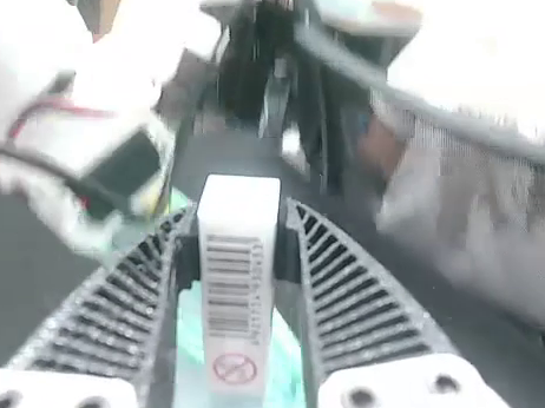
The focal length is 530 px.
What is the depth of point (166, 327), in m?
0.09
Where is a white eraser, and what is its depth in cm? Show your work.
Pixel: (237, 281)
Edges: (202, 294), (273, 299)
Apparent size = √((273 - 202)² + (299 - 294)²) = 71 px
Real size ≈ 1.7 cm
Depth = focal length × real size / apparent size = 530 × 1.7 / 71 = 12.7 cm
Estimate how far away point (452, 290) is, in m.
0.56
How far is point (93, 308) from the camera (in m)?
0.09
